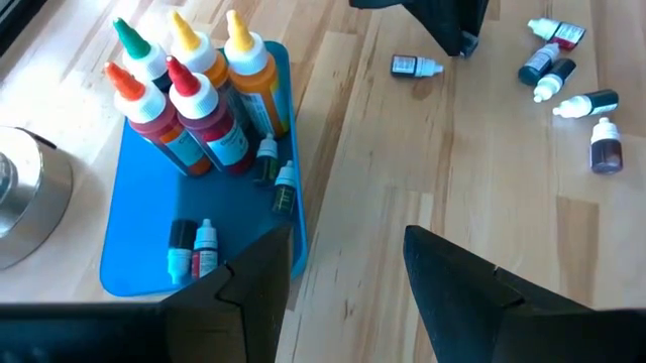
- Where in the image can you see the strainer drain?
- The camera can't see the strainer drain from here.
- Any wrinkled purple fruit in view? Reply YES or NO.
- NO
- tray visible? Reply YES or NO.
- YES
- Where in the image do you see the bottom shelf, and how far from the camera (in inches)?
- The camera can't see the bottom shelf from here.
